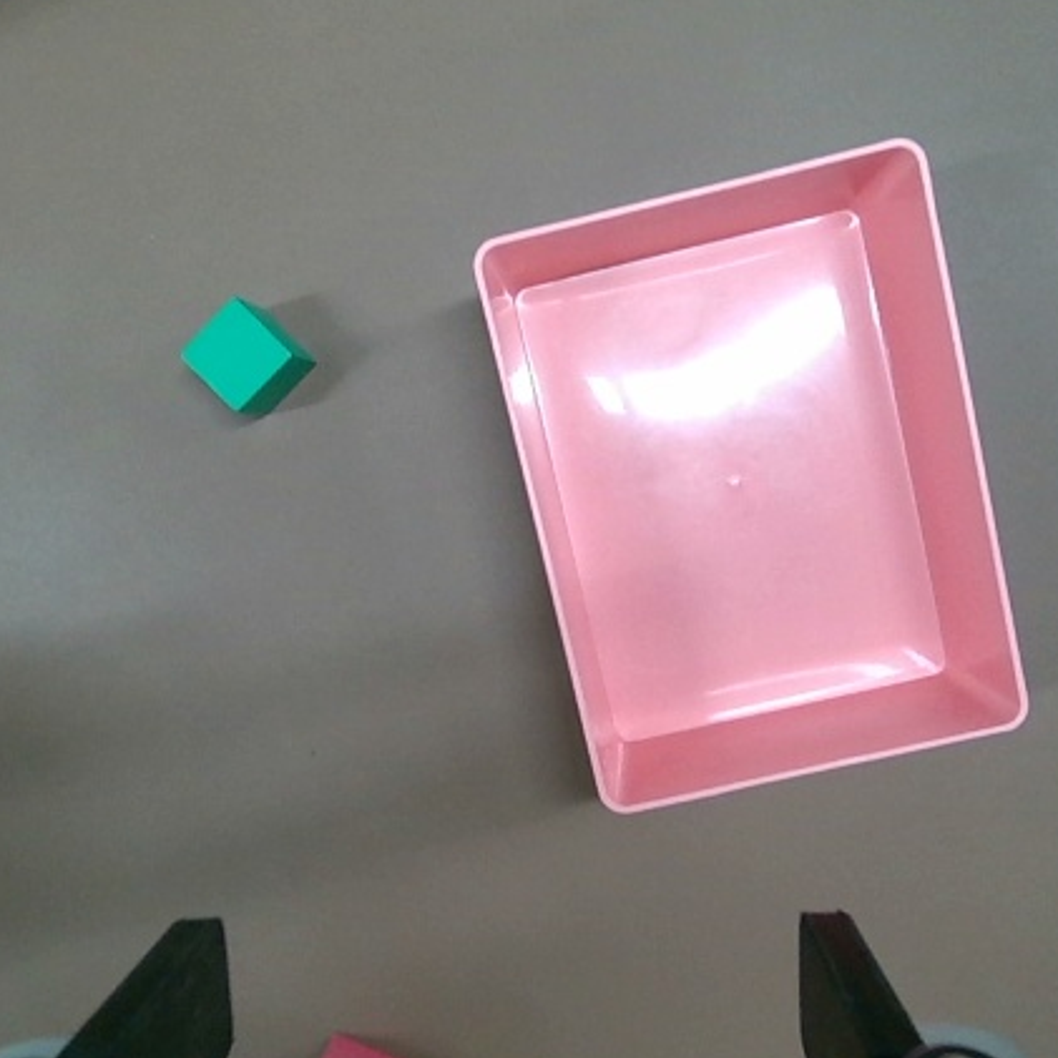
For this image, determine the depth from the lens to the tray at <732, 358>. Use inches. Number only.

24.1

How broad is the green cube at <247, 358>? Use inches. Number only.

2.4

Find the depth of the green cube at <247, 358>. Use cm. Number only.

57.4

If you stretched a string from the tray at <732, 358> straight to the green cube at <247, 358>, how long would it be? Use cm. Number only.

29.5

